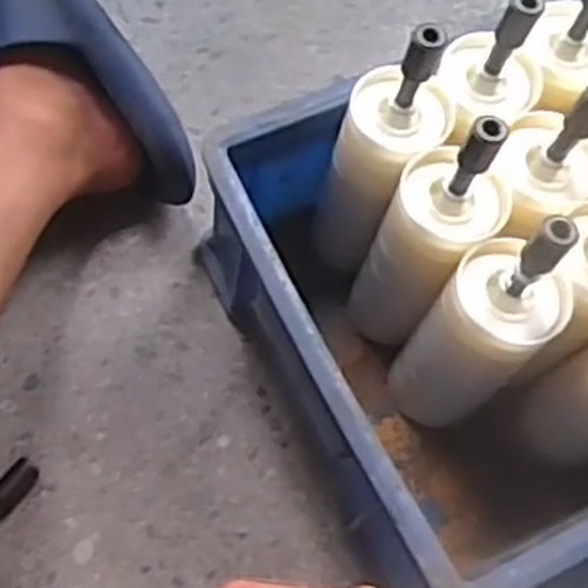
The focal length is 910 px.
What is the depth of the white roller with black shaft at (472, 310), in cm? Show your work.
Edge pixels: (394, 405), (578, 229)
Physical size: about 14.7 cm
Apparent size = sqrt((578 - 394)^2 + (405 - 229)^2) = 255 px
Depth = focal length * physical size / apparent size = 910 * 14.7 / 255 = 52.5 cm
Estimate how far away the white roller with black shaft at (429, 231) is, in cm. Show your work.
Edge pixels: (508, 127), (347, 313)
Physical size: about 14.8 cm
Apparent size = sqrt((508 - 347)^2 + (313 - 127)^2) = 246 px
Depth = focal length * physical size / apparent size = 910 * 14.8 / 246 = 54.7 cm
